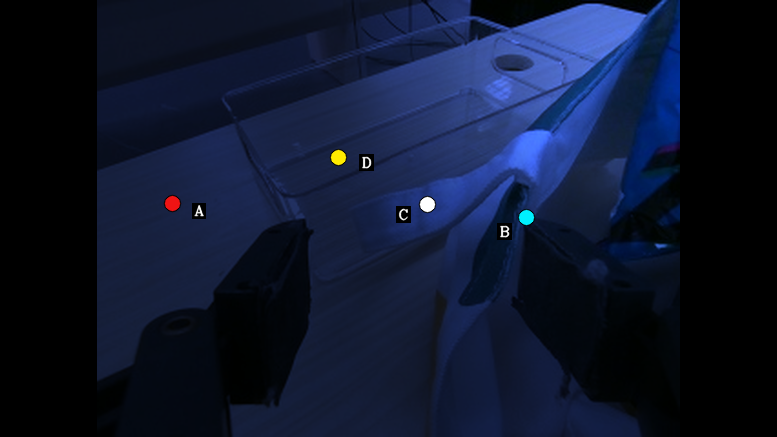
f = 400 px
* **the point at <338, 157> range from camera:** 371 millimetres.
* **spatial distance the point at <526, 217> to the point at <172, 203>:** 322 millimetres.
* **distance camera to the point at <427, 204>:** 167 millimetres.
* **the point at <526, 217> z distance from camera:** 110 millimetres.
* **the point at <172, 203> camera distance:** 340 millimetres.
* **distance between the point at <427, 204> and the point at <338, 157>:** 220 millimetres.
